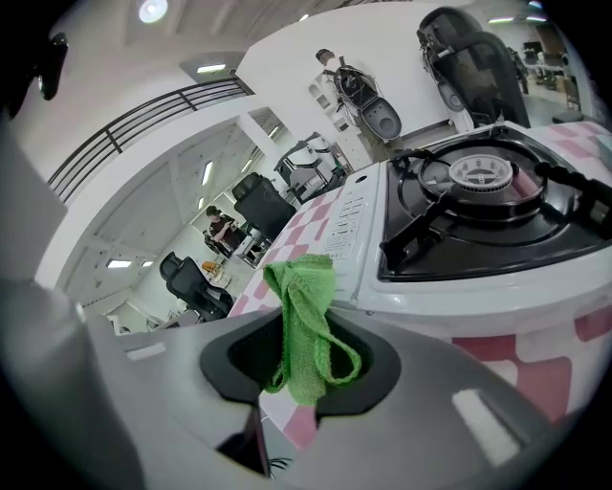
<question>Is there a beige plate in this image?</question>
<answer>no</answer>
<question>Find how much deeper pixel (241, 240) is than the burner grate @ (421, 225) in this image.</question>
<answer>7.6 feet</answer>
